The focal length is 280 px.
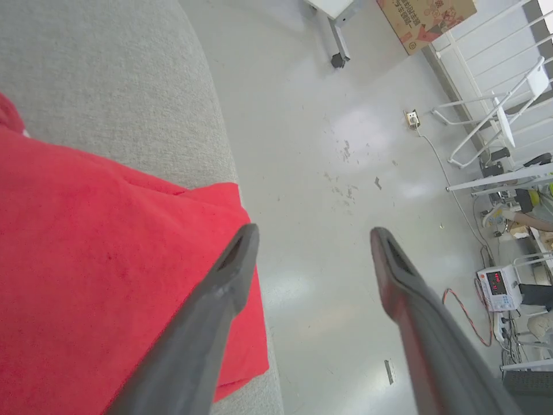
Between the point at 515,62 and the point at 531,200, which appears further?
the point at 515,62

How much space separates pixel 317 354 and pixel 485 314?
1.556 meters

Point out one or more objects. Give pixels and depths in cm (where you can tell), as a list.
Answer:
- red jersey garment (79,260)
- grey fabric-covered desk (108,69): 20.0 cm

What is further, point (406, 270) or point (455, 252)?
point (455, 252)

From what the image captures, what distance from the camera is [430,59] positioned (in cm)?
252.9

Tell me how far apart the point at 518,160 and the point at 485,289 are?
2240mm

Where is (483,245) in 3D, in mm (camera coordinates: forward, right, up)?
(2055, 1608, -300)

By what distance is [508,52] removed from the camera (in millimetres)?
2360

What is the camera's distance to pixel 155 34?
9.42 inches

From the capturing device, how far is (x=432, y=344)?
62 millimetres

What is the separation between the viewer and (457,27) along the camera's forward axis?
241.1cm

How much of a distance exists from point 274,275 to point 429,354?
0.718 meters

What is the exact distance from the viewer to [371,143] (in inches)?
53.07

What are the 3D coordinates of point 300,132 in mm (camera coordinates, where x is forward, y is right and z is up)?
(1014, 90, 268)

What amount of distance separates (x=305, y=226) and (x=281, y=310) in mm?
268

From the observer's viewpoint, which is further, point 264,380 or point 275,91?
point 275,91

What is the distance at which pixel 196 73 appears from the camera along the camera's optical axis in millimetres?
278

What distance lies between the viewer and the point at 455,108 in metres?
2.555
